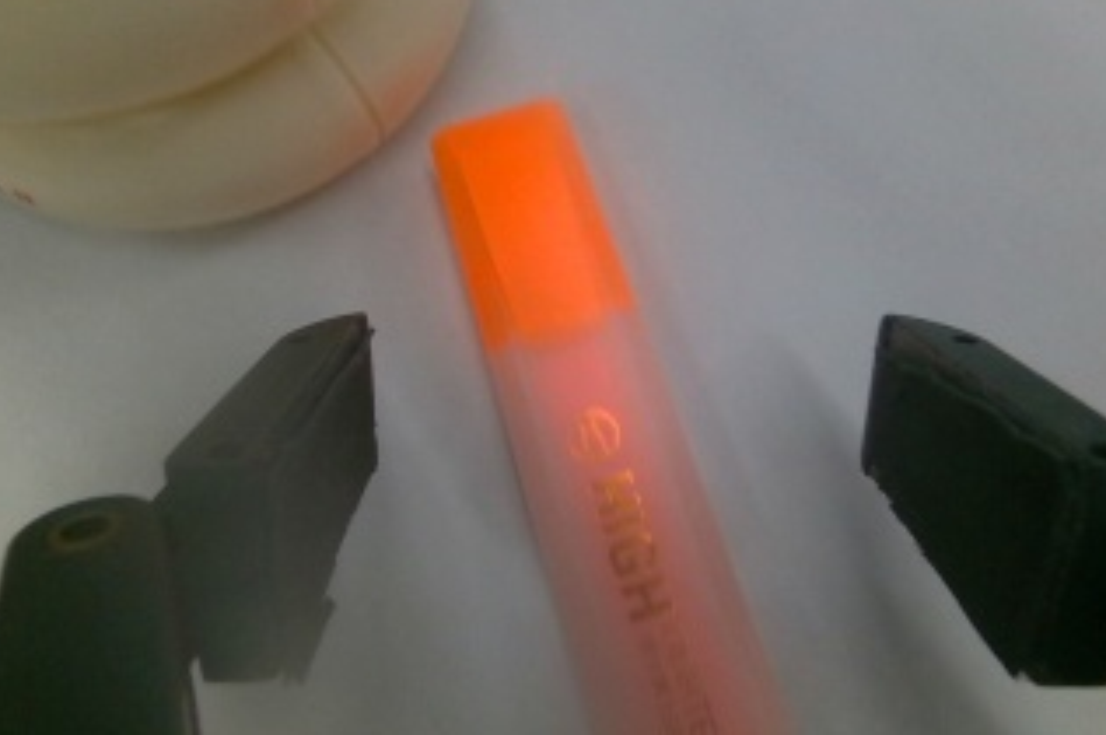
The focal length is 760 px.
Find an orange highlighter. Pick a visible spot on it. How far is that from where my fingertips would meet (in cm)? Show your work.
Where the fingertips would meet: pixel (611, 358), depth ≈ 11.2 cm
Orange highlighter: pixel (652, 614), depth ≈ 10.2 cm
Ahead = object depth - fingertip depth = 10.2 - 11.2 = -1.0 cm
Right of the fingertips ≈ 0.5 cm
Down from the fingertips ≈ 3.4 cm
Total distance = sqrt(ahead^2 + right^2 + down^2) = sqrt((-1.0)^2 + 0.5^2 + 3.4^2) = 3.6 cm
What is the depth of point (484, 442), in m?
0.12
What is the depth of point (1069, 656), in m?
0.07
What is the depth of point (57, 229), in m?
0.14
